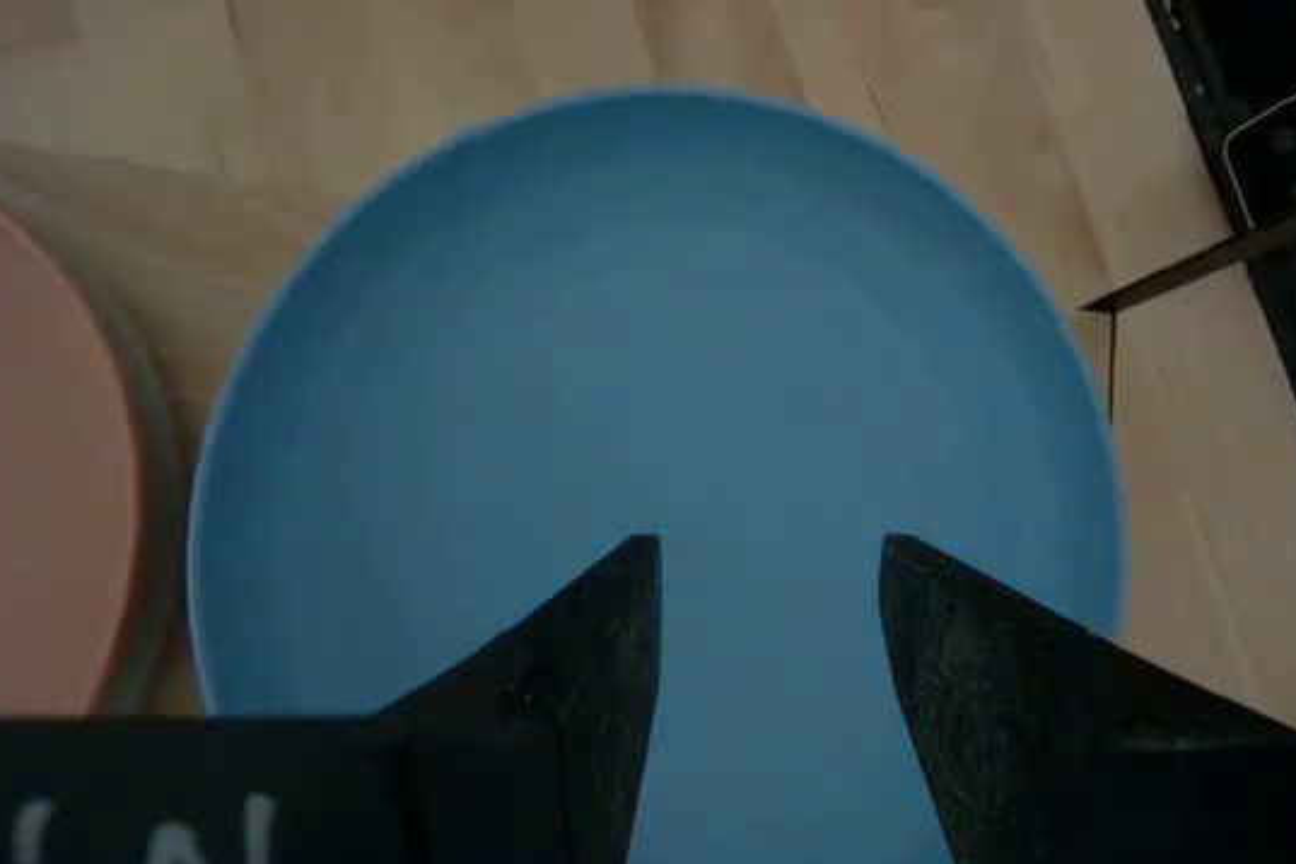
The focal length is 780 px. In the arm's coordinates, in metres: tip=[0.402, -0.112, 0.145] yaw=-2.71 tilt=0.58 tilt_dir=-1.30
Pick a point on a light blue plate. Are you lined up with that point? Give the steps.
Light blue plate: at (667, 322)
Spot straight below the gripper: (715, 596)
Offset right in the picture ≈ -0.013 m
Offset up in the picture ≈ 0.071 m
Picture right, in the arm's axes = (cos(yaw), sin(yaw)) = (cos(-2.71), sin(-2.71)) = (-0.908, -0.418)
Picture up, in the arm's axes = (-sin(yaw), cos(yaw)) = (0.418, -0.908)
Move = offset right * picture right + offset up * picture up = -0.013 * (-0.908, -0.418) + 0.071 * (0.418, -0.908) = (0.041, -0.059) m
Target = tip + move = (0.402, -0.112) + (0.041, -0.059) = (0.443, -0.171) m
Length of the move = sqrt(0.041^2 + (-0.059)^2) = 0.072 m
Lined up (within 0.02 m)? 0.072 >= 0.02, so no
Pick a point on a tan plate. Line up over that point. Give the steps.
Tan plate: at (56, 454)
Spot straight below the gripper: (715, 596)
Offset right in the picture ≈ -0.161 m
Offset up in the picture ≈ 0.033 m
Picture right, in the arm's axes = (cos(yaw), sin(yaw)) = (cos(-2.71), sin(-2.71)) = (-0.908, -0.418)
Picture up, in the arm's axes = (-sin(yaw), cos(yaw)) = (0.418, -0.908)
Move = offset right * picture right + offset up * picture up = -0.161 * (-0.908, -0.418) + 0.033 * (0.418, -0.908) = (0.160, 0.037) m
Target = tip + move = (0.402, -0.112) + (0.160, 0.037) = (0.562, -0.075) m
Length of the move = sqrt(0.160^2 + 0.037^2) = 0.164 m
Lined up before the move (within 0.02 m)? 0.164 >= 0.02, so no
